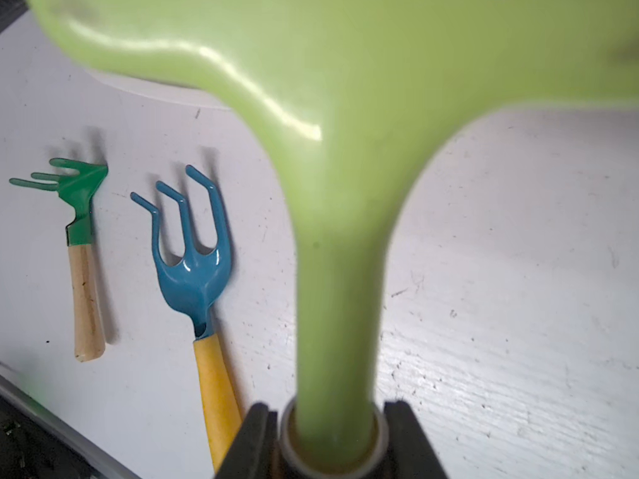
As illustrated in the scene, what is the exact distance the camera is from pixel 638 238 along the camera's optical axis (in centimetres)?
19.8

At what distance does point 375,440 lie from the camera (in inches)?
2.88

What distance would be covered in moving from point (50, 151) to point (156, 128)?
0.474 ft

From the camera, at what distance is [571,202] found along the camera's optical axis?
20.8 centimetres

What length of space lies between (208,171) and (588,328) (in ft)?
0.822

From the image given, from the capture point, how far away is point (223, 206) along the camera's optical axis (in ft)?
1.015

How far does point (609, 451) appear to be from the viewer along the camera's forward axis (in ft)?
0.714

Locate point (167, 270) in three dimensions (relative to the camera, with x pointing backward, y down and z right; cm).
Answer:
(-33.1, 2.0, -11.5)

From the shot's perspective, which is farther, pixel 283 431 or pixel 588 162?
pixel 588 162

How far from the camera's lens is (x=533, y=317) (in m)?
0.224

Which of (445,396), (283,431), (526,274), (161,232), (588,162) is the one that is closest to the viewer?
(283,431)

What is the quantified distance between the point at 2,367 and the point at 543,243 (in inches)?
20.91

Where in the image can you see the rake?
[371,22]

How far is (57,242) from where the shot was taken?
407mm

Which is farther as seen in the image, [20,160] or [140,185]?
[20,160]

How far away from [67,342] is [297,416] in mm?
420

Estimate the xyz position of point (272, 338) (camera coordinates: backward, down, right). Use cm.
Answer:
(-30.3, 6.1, -3.2)

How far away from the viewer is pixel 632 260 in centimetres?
20.0
